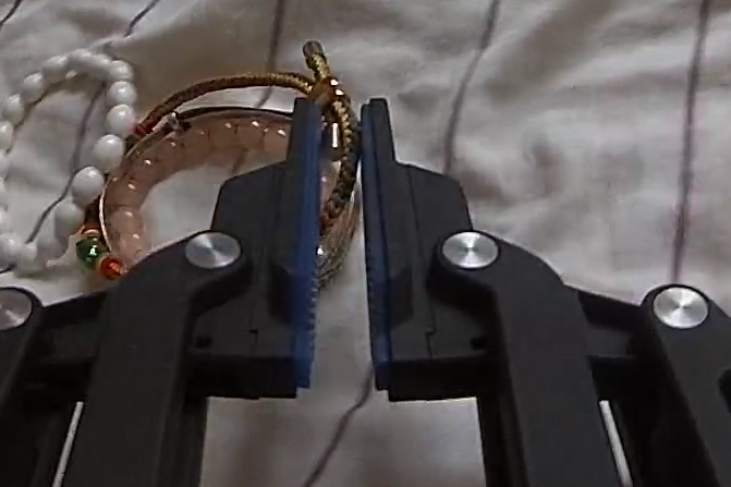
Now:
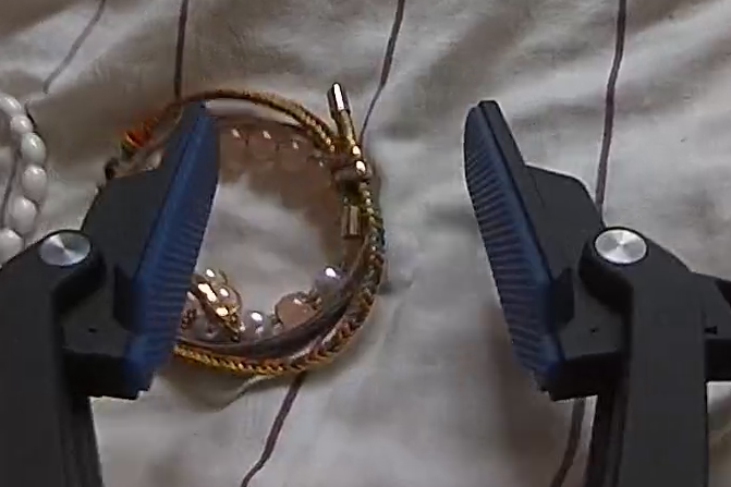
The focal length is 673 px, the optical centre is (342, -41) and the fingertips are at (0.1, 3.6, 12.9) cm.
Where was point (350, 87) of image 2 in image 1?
[450, 46]
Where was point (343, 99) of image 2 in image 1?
[442, 57]
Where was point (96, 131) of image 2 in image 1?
[186, 73]
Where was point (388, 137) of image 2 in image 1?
[486, 95]
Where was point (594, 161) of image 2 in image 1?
[678, 128]
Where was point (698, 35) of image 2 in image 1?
out of view
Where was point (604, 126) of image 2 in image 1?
[686, 97]
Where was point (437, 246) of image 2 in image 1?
[534, 199]
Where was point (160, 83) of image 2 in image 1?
[259, 31]
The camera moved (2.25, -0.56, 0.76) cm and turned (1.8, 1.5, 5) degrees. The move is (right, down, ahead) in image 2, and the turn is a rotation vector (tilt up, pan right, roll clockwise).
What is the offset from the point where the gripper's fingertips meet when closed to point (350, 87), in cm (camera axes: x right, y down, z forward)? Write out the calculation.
In image 1: (450, 46)
Lens distortion: small
Without the rotation = (450, 46) rotated by (-1.8, -1.5, -5) degrees = (441, 58)
Disparity in x = 441 − 350 = 91 px
Pixels from centre = 441 − 342 = 99 px
Depth = (focal length × move right − pixels from centre × move ahead) / disparity = (673 × 2.25 − 99 × 0.76) / 91 = (1514.25 − 75.24) / 91 = 1439.01 / 91 = 15.8 cm
Right of the camera = (x − centre x) × depth / focal length = (350 − 342) × 15.8 / 673 = 0.2 cm
Down from the camera = (y − centre y) × depth / focal length = (87 − (-41)) × 15.8 / 673 = 3.0 cm
From the fingertips = (right, down, depth) − fingertips = (0.2, 3.0, 15.8) − (0.1, 3.6, 12.9) = (0.1, -0.6, 2.9) cm
Would the fingertips close on that exact spot? no
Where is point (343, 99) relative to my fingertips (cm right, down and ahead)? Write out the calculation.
In image 1: (442, 57)
Lens distortion: small
Without the rotation = (442, 57) rotated by (-1.8, -1.5, -5) degrees = (434, 70)
Disparity in x = 434 − 343 = 91 px
Pixels from centre = 434 − 342 = 92 px
Depth = (focal length × move right − pixels from centre × move ahead) / disparity = (673 × 2.25 − 92 × 0.76) / 91 = (1514.25 − 69.92) / 91 = 1444.33 / 91 = 15.9 cm
Right of the camera = (x − centre x) × depth / focal length = (343 − 342) × 15.9 / 673 = 0.0 cm
Down from the camera = (y − centre y) × depth / focal length = (99 − (-41)) × 15.9 / 673 = 3.3 cm
From the fingertips = (right, down, depth) − fingertips = (0.0, 3.3, 15.9) − (0.1, 3.6, 12.9) = (-0.1, -0.3, 3.0) cm
Would the fingertips close on that exact spot? no
